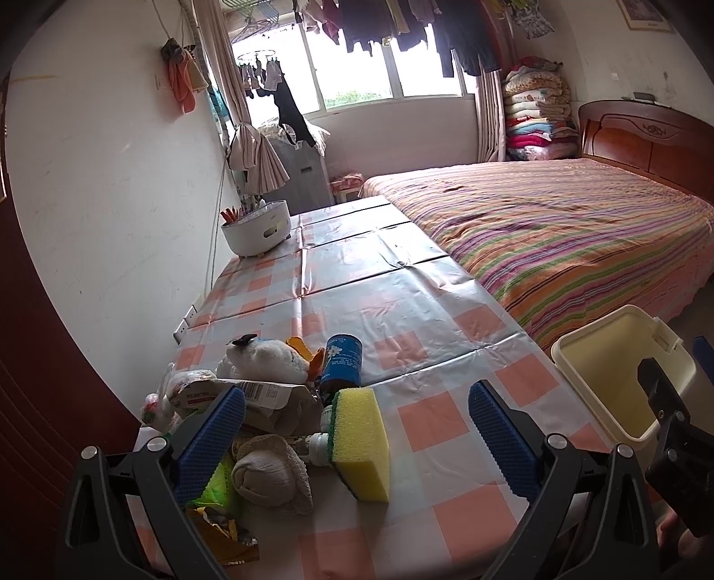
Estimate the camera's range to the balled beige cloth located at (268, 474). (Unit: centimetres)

Approximately 17.9 cm.

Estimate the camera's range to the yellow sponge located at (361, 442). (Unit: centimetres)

Approximately 15.1 cm.

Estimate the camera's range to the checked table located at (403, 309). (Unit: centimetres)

Approximately 41.3 cm.

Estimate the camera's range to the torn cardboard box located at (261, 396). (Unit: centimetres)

Approximately 22.7 cm.

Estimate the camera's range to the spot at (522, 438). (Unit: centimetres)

Approximately 6.8 cm.

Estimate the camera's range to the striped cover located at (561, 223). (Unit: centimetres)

Approximately 53.5 cm.

